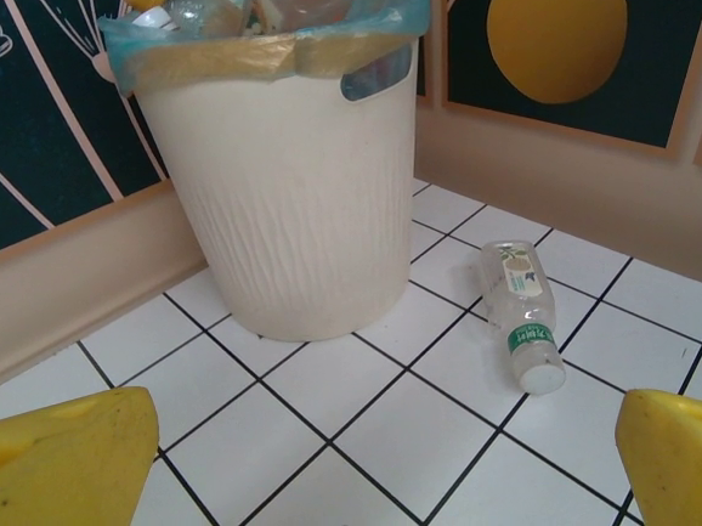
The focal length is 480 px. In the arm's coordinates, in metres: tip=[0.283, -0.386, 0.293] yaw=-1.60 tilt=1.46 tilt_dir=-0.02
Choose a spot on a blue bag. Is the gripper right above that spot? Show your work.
Blue bag: at (394, 4)
Going straight down, the gripper lands: below the picture
Offset right in the picture ~ 0.009 m
Offset up in the picture ~ 0.323 m
Picture right, in the arm's axes = (cos(yaw), sin(yaw)) = (cos(-1.60), sin(-1.60)) = (-0.029, -1.000)
Picture up, in the arm's axes = (-sin(yaw), cos(yaw)) = (1.000, -0.029)
Move = offset right * picture right + offset up * picture up = 0.009 * (-0.029, -1.000) + 0.323 * (1.000, -0.029) = (0.323, -0.018) m
Goal = tip + move = (0.283, -0.386) + (0.323, -0.018) = (0.606, -0.404) m
Distance to move = sqrt(0.323**2 + (-0.018)**2) = 0.324 m
Lined up (within 0.02 m)? 0.324 >= 0.02, so no
